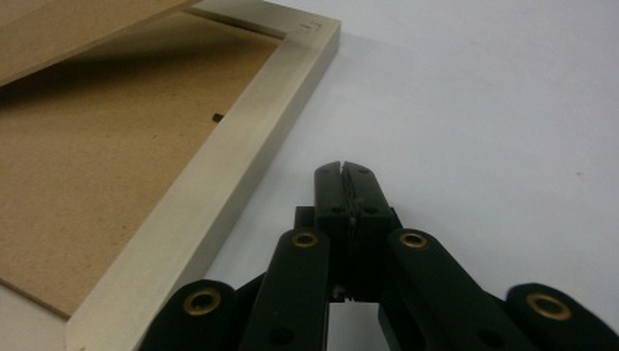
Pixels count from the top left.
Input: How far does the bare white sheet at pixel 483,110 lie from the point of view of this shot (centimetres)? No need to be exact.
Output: 17 centimetres
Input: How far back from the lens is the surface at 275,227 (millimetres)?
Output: 132 millimetres
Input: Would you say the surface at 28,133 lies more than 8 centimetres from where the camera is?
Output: yep
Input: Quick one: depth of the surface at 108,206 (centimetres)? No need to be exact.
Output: 13 centimetres
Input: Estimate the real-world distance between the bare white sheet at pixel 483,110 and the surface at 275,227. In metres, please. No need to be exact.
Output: 0.13 metres
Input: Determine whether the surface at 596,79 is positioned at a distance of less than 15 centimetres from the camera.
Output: nope
